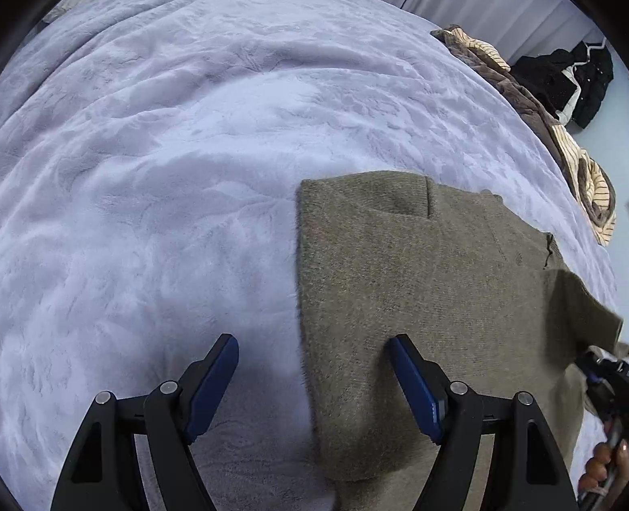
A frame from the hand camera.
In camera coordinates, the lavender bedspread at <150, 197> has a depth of 11.8 centimetres.
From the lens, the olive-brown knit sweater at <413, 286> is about 13.9 centimetres away.
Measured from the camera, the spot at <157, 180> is 12.1 centimetres away.
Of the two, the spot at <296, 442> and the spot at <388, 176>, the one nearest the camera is the spot at <296, 442>.
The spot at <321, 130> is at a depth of 16.8 centimetres.
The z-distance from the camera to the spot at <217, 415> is 9.1 centimetres.
